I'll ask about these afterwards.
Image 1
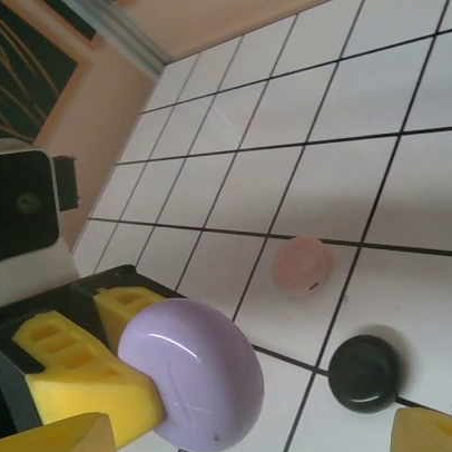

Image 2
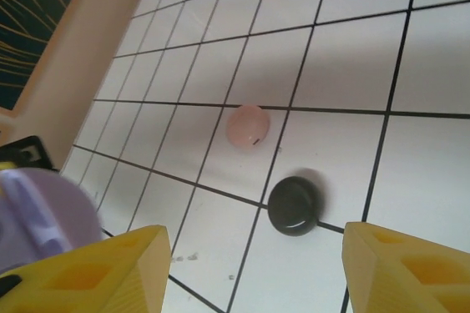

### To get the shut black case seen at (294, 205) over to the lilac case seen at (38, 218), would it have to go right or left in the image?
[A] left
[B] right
A

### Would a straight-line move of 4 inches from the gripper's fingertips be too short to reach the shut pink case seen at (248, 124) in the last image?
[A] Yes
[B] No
A

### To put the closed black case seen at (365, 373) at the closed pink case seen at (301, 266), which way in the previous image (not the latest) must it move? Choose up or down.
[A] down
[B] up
B

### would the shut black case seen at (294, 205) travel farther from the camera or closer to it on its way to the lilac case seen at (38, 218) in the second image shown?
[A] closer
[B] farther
A

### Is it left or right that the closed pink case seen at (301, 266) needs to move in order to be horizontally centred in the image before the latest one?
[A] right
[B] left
B

